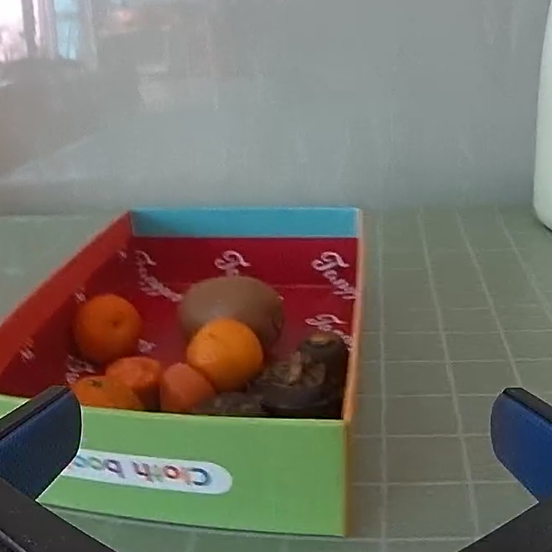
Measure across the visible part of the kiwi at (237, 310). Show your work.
Real size ≈ 5.7 cm
Opposite edges: (181, 302), (283, 318)
Size in pixels = sqrt((283 - 181)^2 + (318 - 302)^2) = 103 px
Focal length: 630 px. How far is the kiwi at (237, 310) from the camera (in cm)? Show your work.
Distance = focal length * real size / size in pixels = 630 * 5.7 / 103 = 34.9 cm
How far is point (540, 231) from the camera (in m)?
0.511
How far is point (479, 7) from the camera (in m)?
0.543
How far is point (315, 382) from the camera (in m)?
0.276
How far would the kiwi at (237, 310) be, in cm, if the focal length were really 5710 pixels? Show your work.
Distance = focal length * real size / size in pixels = 5710 * 5.7 / 103 = 316.0 cm
